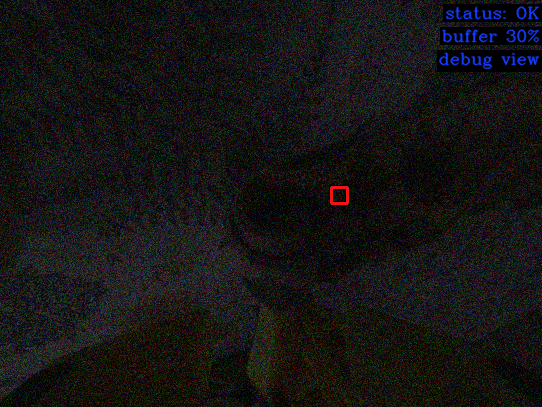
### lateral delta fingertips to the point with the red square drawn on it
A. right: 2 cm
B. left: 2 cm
A

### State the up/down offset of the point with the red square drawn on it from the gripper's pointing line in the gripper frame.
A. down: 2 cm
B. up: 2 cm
B

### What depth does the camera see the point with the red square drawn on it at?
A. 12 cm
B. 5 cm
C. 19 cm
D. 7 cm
A

